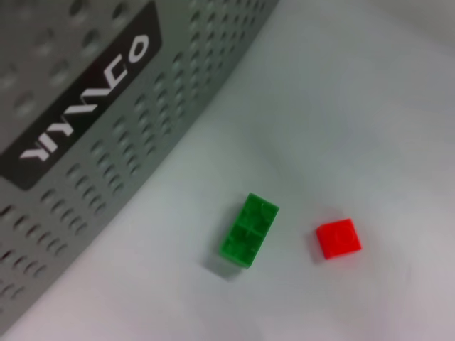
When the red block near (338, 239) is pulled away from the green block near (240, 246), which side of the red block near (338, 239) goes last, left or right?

left

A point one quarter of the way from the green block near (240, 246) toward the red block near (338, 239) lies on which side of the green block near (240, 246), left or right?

right

